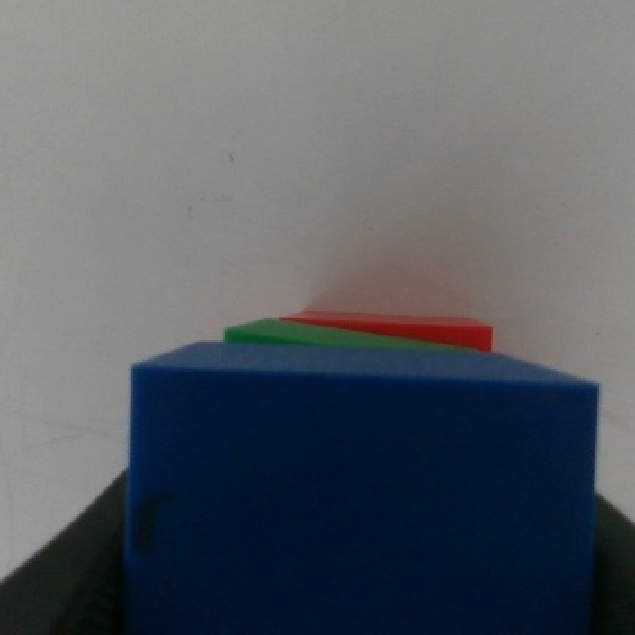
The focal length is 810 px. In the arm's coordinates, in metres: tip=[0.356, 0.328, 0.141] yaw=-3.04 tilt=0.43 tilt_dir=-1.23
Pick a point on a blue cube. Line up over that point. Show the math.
Blue cube: pixel (364, 482)
Going straight down, the gripper lands at: (336, 534)
Error right in the picture ≈ 0.005 m
Error up in the picture ≈ 0.012 m
Picture right, in the arm's axes = (cos(yaw), sin(yaw)) = (cos(-3.04), sin(-3.04)) = (-0.995, -0.101)
Picture up, in the arm's axes = (-sin(yaw), cos(yaw)) = (0.101, -0.995)
Move = error right * picture right + error up * picture up = 0.005 * (-0.995, -0.101) + 0.012 * (0.101, -0.995) = (-0.004, -0.012) m
Target = tip + move = (0.356, 0.328) + (-0.004, -0.012) = (0.352, 0.316) m
Length of the move = sqrt((-0.004)^2 + (-0.012)^2) = 0.013 m
Lined up to begin with (within 0.02 m)? 0.013 < 0.02, so yes
